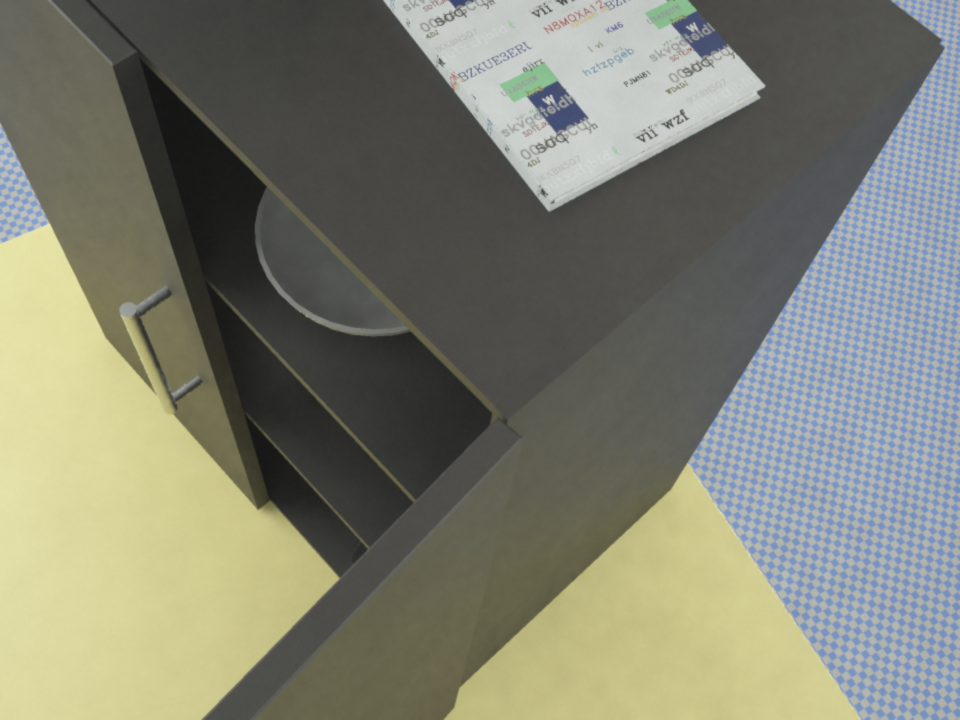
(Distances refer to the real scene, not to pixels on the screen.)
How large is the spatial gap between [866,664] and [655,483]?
3.095 feet

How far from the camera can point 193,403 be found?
102.4 centimetres

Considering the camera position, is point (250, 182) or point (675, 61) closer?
point (675, 61)

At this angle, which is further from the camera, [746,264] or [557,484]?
[557,484]

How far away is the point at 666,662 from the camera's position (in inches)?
43.39

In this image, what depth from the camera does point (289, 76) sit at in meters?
0.557

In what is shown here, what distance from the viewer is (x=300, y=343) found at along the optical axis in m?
0.735

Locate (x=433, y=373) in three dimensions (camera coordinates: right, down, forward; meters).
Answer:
(-0.029, 0.008, 0.732)

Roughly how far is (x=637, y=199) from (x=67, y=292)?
84.8 centimetres

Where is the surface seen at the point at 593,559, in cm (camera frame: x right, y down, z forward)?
(10.7, 18.7, 112.1)

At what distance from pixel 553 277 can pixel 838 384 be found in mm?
1592

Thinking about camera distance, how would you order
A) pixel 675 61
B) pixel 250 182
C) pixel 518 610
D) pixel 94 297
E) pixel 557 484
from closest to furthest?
pixel 675 61 < pixel 557 484 < pixel 250 182 < pixel 518 610 < pixel 94 297

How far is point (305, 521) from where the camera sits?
1.130 m

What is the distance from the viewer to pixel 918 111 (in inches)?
89.20

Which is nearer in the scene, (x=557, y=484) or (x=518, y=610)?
(x=557, y=484)

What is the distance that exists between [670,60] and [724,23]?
46 millimetres

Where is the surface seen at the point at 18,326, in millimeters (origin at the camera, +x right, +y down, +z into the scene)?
(-467, -34, 1208)

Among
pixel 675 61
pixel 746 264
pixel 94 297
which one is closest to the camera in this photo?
pixel 675 61

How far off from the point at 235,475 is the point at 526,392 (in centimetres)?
66.6

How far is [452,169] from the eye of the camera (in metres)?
0.540

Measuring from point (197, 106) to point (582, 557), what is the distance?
61.4cm

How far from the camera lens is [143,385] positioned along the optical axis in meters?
1.188

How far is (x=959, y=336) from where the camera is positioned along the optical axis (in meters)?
2.059
